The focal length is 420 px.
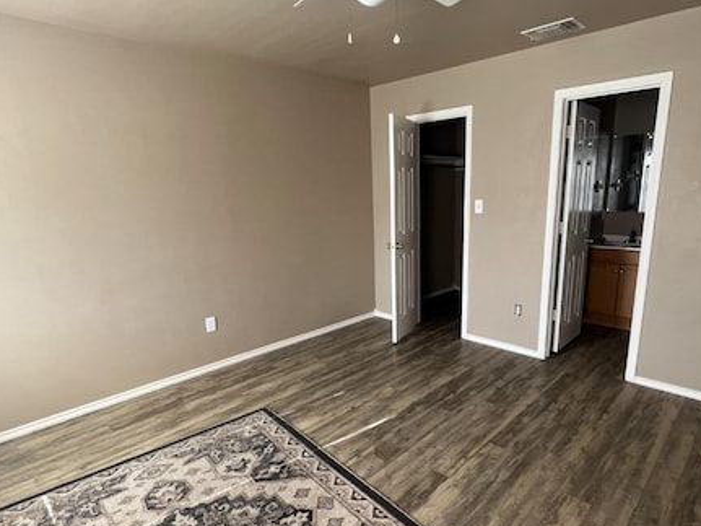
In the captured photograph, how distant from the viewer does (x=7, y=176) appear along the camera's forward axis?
9.02 feet

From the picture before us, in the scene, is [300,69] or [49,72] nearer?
[49,72]

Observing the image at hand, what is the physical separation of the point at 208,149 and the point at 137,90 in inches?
23.5

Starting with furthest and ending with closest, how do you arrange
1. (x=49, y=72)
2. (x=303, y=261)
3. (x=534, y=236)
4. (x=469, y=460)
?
(x=303, y=261)
(x=534, y=236)
(x=49, y=72)
(x=469, y=460)

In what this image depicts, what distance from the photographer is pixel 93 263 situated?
10.1 ft

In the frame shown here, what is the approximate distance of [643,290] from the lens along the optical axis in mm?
2905

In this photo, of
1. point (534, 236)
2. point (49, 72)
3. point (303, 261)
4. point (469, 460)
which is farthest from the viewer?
point (303, 261)

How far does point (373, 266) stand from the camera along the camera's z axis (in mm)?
4954

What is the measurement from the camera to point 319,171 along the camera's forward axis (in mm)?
4268

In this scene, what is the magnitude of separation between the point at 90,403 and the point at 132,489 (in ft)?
3.74

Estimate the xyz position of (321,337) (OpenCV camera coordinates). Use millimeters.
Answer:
(-280, 798, 4377)

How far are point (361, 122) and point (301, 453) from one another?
344 centimetres

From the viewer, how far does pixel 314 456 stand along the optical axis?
94.5 inches

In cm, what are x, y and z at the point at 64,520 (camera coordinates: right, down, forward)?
(-136, 124, 206)

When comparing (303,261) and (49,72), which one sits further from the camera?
(303,261)

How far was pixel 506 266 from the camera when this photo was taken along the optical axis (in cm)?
373

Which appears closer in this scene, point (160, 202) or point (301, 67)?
point (160, 202)

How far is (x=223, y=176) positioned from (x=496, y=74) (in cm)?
247

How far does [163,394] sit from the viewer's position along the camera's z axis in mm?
3304

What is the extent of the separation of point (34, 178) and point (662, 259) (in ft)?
13.8

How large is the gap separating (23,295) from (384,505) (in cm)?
259

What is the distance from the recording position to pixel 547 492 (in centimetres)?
199

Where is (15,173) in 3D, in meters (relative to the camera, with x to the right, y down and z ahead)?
(-2.02, -0.53, 2.77)
